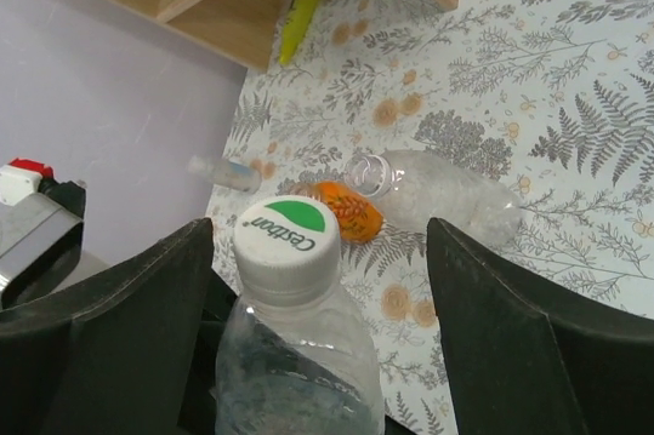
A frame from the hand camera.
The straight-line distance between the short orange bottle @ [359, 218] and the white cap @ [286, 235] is 0.405 metres.
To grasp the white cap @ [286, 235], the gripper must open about 0.033 metres.
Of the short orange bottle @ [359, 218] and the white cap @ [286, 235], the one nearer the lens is the white cap.
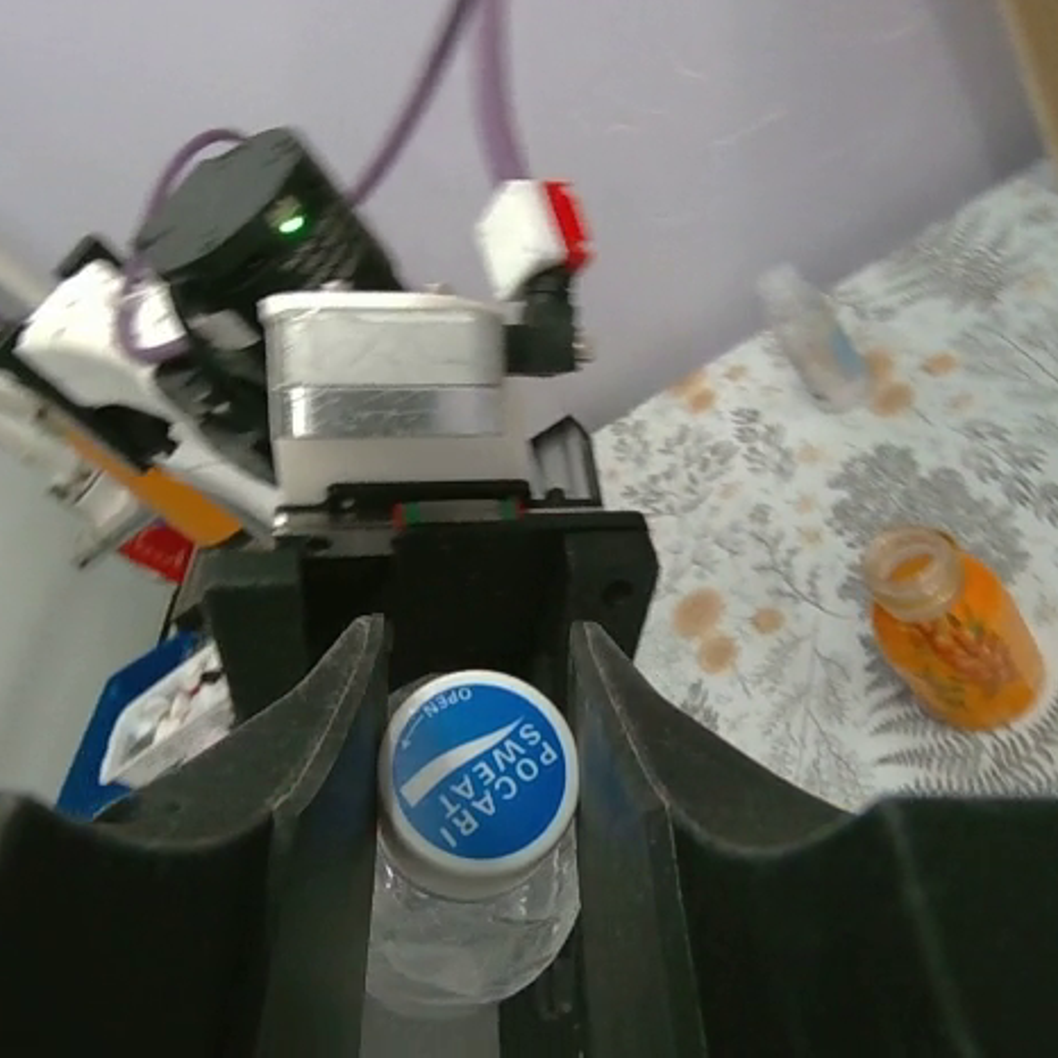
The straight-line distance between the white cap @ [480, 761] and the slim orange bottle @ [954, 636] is 0.359 metres.
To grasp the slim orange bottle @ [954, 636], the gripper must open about 0.061 metres.
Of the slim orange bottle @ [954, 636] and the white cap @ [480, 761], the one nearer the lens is the white cap.
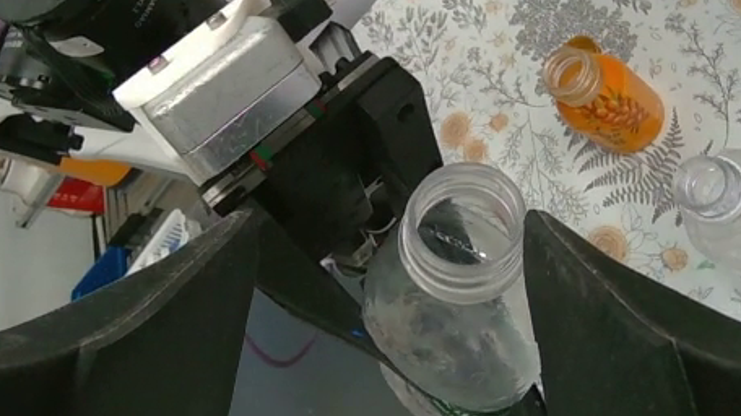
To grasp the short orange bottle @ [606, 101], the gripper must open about 0.060 metres.
